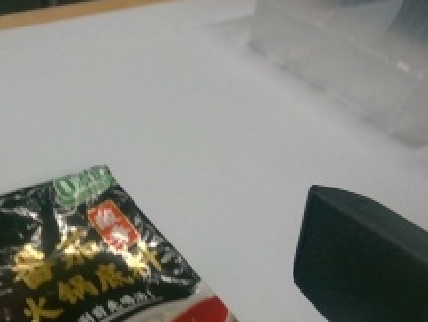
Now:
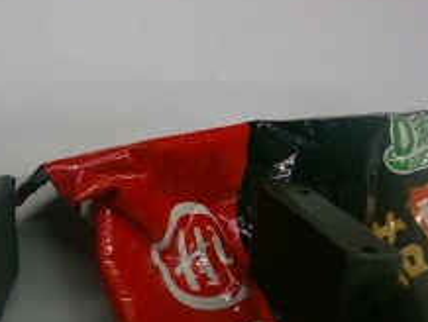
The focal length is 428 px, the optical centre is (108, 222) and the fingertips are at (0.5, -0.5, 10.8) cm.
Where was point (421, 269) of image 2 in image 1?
[94, 252]
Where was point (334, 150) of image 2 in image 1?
[15, 210]
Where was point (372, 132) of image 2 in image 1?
[44, 191]
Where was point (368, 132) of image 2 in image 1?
[40, 192]
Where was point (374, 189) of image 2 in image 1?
[64, 217]
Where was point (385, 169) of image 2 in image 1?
[61, 206]
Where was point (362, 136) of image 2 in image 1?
[35, 195]
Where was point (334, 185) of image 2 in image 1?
[22, 227]
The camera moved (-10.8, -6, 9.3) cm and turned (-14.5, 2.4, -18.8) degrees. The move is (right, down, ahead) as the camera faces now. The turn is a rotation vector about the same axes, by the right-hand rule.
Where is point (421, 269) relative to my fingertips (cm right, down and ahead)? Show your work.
Same point in image 1: (94, 252)
Lens distortion: small
With the camera's turn undone = (94, 252) rotated by (14.5, -2.4, 18.8) degrees = (85, 135)
Disparity in x = 85 - 421 = -336 px
Pixels from centre = 85 - 108 = -23 px
Depth = (focal length × move right - pixels from centre × move ahead) / disparity = (428 × (-10.8) - (-23) × 9.3) / (-336) = (-4622.4 - (-213.9)) / (-336) = -4408.5 / (-336) = 13.1 cm
Right of the camera = (x - centre x) × depth / focal length = (421 - 108) × 13.1 / 428 = 9.6 cm
Down from the camera = (y - centre y) × depth / focal length = (269 - 222) × 13.1 / 428 = 1.4 cm
Offset = (right, down, depth) - fingertips = (9.6, 1.4, 13.1) - (0.5, -0.5, 10.8) = (9.1, 1.9, 2.3) cm
Between the fingers? no
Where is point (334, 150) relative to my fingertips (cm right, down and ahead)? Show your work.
Same point in image 1: (15, 210)
Lens distortion: small
With the camera's turn undone = (15, 210) rotated by (14.5, -2.4, 18.8) degrees = (19, 65)
Disparity in x = 19 - 334 = -315 px
Pixels from centre = 19 - 108 = -89 px
Depth = (focal length × move right - pixels from centre × move ahead) / disparity = (428 × (-10.8) - (-89) × 9.3) / (-315) = (-4622.4 - (-827.7)) / (-315) = -3794.7 / (-315) = 12.0 cm
Right of the camera = (x - centre x) × depth / focal length = (334 - 108) × 12.0 / 428 = 6.3 cm
Down from the camera = (y - centre y) × depth / focal length = (150 - 222) × 12.0 / 428 = -2.0 cm
Offset = (right, down, depth) - fingertips = (6.3, -2.0, 12.0) - (0.5, -0.5, 10.8) = (5.8, -1.5, 1.2) cm
Between the fingers? no
